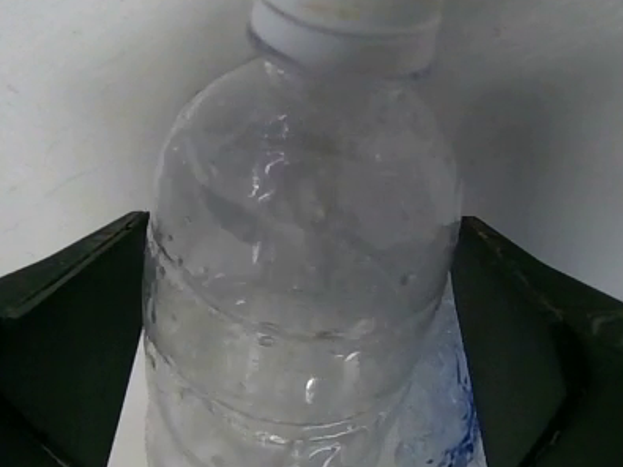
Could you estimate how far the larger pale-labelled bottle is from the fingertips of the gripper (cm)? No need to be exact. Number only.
2
